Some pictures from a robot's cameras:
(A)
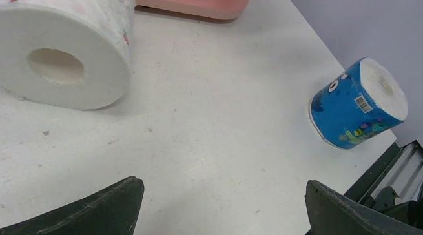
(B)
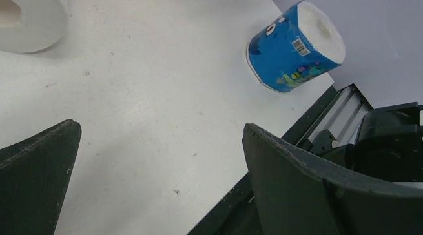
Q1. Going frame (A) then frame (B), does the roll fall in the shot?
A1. no

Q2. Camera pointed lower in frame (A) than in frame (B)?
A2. no

